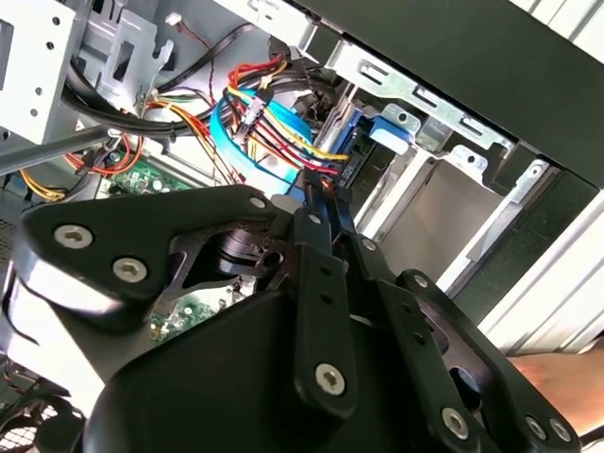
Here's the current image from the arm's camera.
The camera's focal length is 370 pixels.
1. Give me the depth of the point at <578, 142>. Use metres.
0.146 m.
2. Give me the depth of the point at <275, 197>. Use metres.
0.128 m.
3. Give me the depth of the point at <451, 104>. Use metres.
0.148 m.
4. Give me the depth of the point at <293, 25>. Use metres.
0.141 m.
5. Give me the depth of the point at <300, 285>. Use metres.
0.084 m.
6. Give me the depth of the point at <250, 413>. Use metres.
0.060 m.
